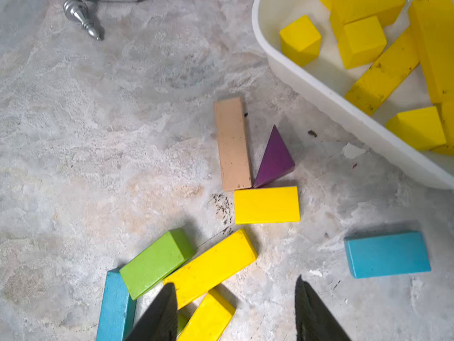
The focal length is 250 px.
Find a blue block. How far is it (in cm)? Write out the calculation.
Pixel: (394, 254)
Opposite edges: (348, 260), (426, 250)
Size in the image = √((426 - 348)² + (260 - 250)²) = 79 px
Physical size ≈ 6.2 cm
Depth = focal length · physical size / size in the image = 250 · 6.2 / 79 = 19.6 cm
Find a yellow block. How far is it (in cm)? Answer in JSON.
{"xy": [232, 254], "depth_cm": 22.9}
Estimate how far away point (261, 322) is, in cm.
22.8
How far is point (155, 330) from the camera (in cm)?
7.1
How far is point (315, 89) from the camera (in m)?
0.196
